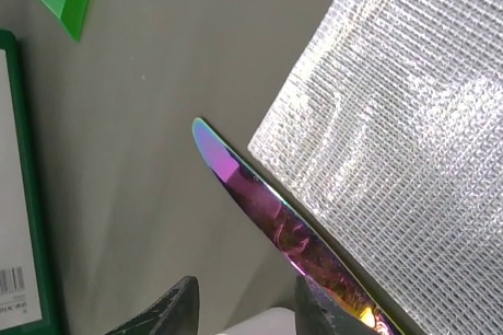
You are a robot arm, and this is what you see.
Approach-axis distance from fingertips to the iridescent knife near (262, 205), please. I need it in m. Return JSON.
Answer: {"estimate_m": 0.048}
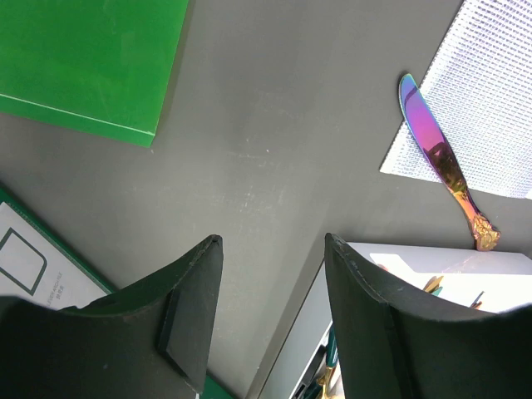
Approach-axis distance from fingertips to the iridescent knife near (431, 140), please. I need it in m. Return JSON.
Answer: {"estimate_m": 0.096}
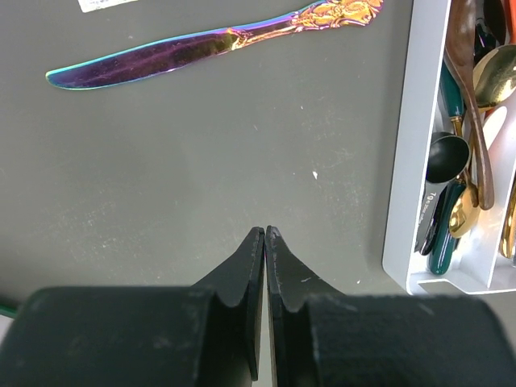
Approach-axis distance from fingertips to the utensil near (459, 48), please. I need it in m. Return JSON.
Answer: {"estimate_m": 0.128}
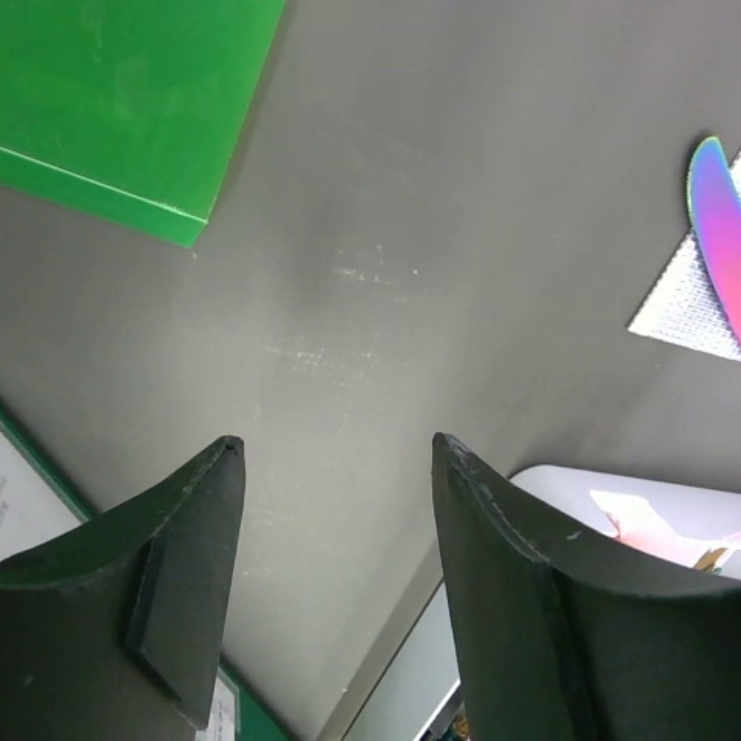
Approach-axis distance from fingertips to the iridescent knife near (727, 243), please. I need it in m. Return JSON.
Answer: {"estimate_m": 0.081}
